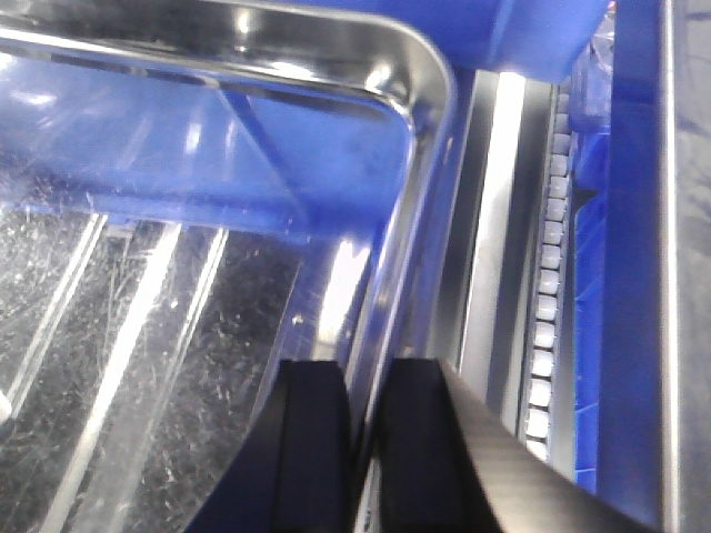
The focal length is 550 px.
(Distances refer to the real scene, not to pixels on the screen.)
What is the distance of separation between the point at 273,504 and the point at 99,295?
0.669 feet

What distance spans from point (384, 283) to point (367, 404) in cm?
5.2

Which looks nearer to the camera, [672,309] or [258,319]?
[672,309]

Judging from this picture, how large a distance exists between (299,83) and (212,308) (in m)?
0.109

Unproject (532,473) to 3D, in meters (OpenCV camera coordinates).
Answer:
(0.025, 0.032, 0.078)

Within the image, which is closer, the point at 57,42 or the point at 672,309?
the point at 672,309

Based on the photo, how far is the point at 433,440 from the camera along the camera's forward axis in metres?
0.094

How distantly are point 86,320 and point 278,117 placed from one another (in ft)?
0.416

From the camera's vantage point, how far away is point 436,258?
6.31 inches

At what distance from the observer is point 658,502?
0.128m

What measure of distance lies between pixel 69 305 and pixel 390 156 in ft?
0.520

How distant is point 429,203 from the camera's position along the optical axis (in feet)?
0.558

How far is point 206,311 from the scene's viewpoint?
9.80 inches

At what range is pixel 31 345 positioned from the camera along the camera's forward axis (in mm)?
240

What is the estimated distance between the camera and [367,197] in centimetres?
23.7

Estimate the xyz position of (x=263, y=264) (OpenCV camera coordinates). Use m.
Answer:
(-0.043, 0.008, 0.258)

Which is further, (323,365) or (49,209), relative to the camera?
(49,209)

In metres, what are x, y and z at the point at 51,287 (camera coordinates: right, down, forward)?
(-0.137, 0.017, 0.251)

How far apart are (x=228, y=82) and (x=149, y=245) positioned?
0.096m

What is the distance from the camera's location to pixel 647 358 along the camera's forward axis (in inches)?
5.87

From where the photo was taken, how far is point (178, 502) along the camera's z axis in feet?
0.710
